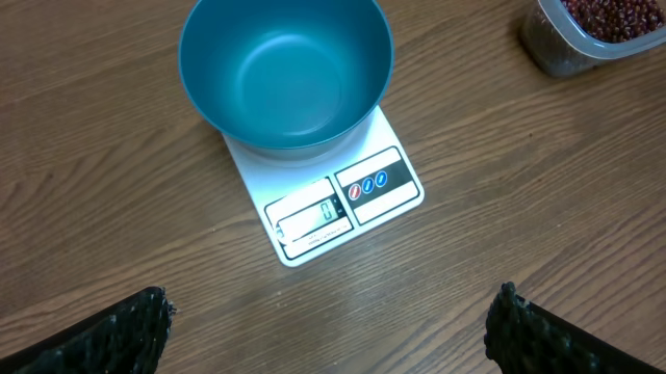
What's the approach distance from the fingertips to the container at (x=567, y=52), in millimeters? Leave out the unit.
293

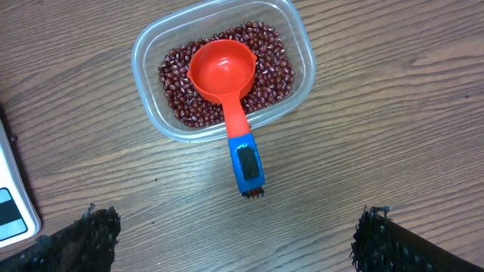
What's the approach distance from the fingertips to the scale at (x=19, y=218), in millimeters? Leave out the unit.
133

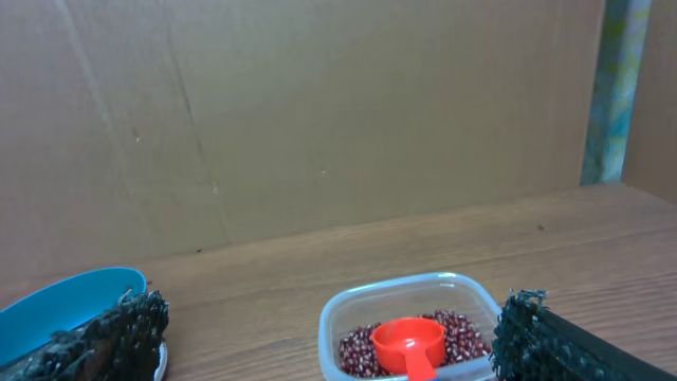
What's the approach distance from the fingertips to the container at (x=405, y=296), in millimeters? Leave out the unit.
200

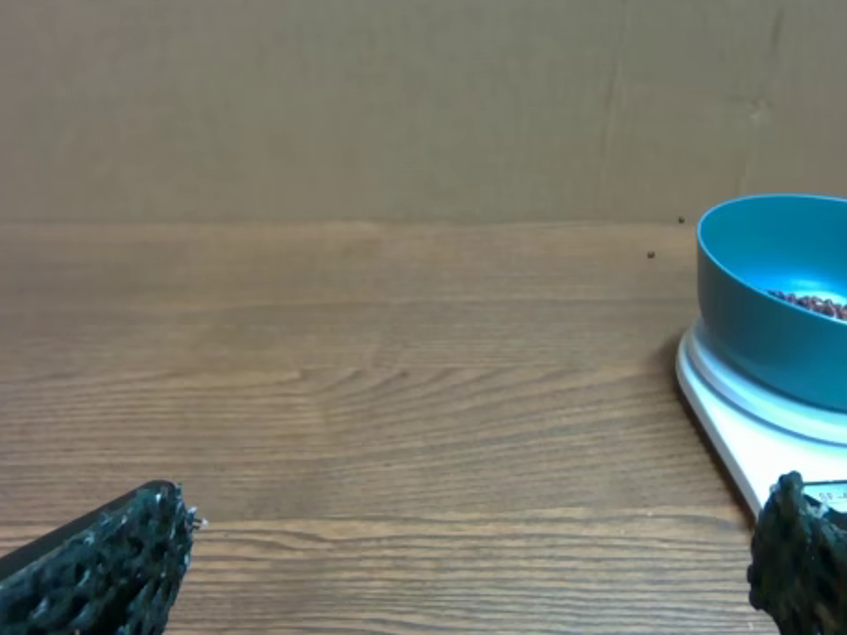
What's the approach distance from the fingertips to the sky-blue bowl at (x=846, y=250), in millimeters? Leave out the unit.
301

